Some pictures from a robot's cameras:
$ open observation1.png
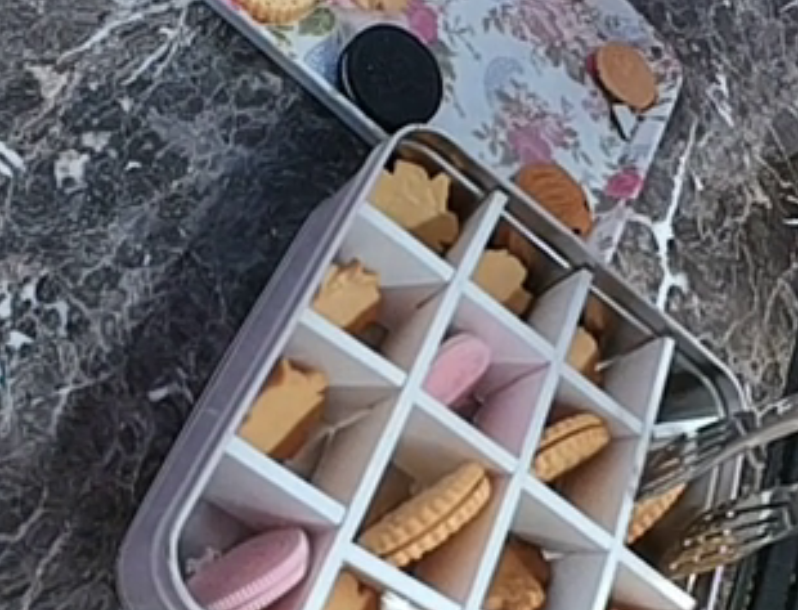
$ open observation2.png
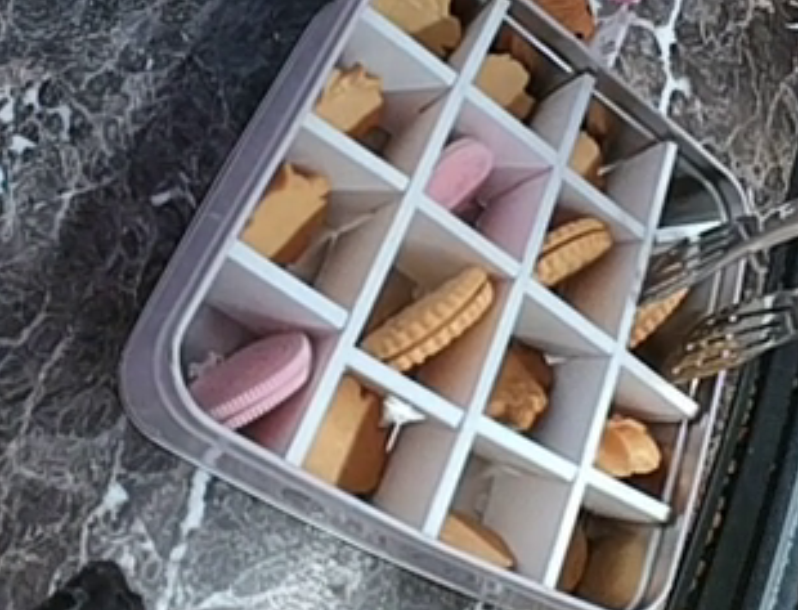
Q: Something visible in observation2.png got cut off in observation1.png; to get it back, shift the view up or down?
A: Down.
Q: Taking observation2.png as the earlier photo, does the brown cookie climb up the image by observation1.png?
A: No.
